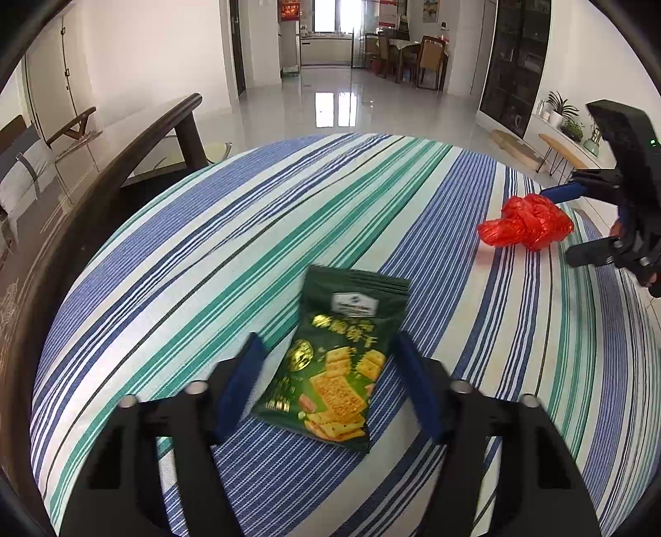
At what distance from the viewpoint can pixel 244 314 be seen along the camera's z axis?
136mm

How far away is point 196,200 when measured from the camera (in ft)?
0.671

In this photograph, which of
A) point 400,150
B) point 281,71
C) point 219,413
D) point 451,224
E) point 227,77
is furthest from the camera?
point 281,71

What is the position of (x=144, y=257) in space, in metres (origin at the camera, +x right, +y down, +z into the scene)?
(-0.147, -0.015, 0.162)

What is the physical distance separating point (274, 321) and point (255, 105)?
254.5 cm

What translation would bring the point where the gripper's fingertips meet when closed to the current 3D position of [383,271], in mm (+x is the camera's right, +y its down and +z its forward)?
(34, -39, 25)

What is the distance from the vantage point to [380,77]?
319.6cm

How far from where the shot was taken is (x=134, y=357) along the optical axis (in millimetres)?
114

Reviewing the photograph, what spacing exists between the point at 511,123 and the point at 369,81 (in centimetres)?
206.7

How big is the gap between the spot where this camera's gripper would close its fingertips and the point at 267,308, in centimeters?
4.0

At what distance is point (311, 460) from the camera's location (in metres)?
0.091

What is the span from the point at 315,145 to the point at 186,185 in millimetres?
153

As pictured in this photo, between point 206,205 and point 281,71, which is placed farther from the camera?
point 281,71

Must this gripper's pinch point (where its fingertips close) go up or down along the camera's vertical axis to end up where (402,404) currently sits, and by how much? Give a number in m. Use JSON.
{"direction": "down", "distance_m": 0.025}

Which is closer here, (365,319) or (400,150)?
(365,319)

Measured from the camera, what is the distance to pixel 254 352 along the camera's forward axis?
0.344ft

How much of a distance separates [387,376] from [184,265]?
0.148 metres

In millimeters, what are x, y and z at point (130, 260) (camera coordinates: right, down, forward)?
(-163, -14, 161)

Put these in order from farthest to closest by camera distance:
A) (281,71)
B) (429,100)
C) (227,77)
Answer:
(281,71) → (429,100) → (227,77)

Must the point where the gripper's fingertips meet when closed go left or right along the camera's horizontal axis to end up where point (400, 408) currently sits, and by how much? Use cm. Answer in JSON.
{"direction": "right", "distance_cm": 3.4}

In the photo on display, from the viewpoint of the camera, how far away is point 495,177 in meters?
0.247

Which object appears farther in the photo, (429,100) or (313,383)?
(429,100)

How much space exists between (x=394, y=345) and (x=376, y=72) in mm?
4751

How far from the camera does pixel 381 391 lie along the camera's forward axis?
111 millimetres

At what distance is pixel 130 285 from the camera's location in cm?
14.6

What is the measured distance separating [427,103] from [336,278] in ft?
9.949

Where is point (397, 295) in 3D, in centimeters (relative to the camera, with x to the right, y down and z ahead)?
(3.4, 0.9, 12.4)
